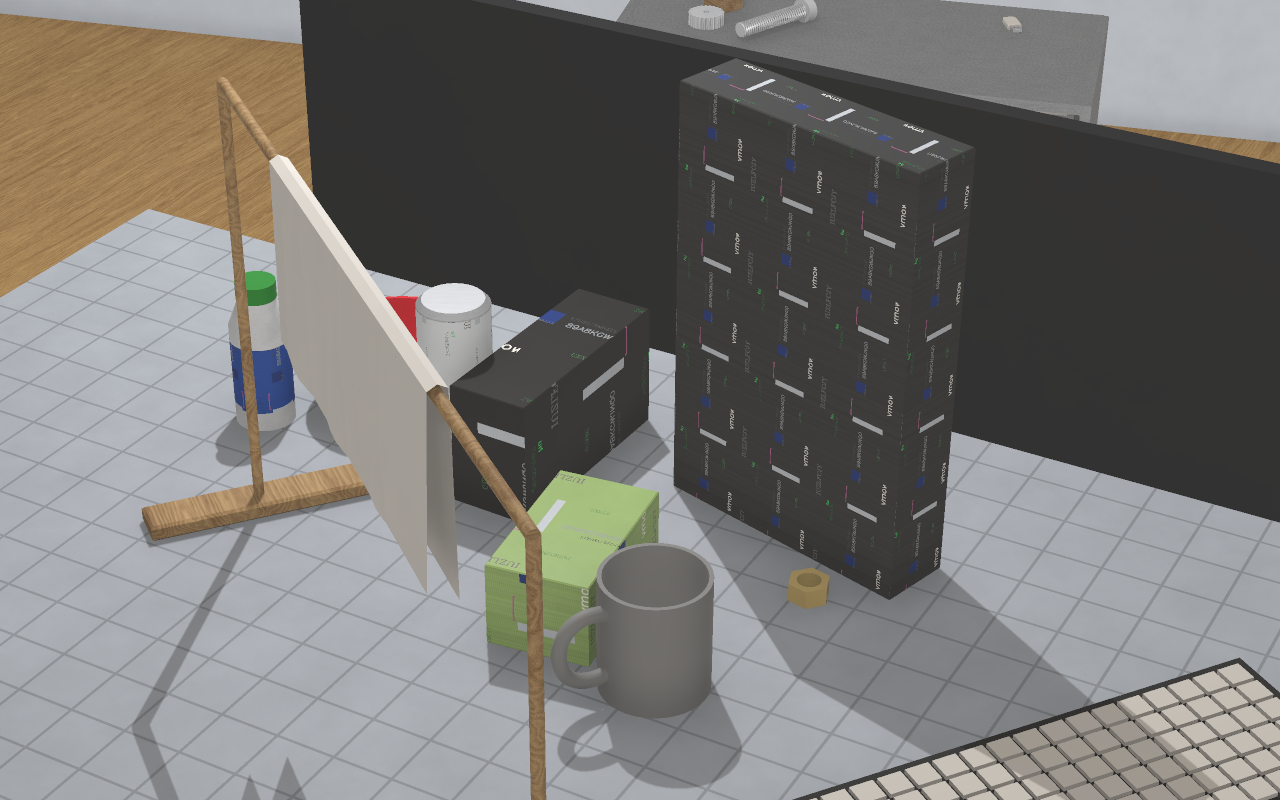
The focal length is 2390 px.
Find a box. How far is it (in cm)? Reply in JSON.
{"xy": [554, 398], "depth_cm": 164.8}
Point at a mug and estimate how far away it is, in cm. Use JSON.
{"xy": [647, 641], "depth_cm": 144.8}
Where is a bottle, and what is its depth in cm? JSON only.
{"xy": [264, 355], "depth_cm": 173.6}
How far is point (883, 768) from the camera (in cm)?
143.8
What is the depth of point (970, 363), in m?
2.041
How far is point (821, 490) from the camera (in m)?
1.595
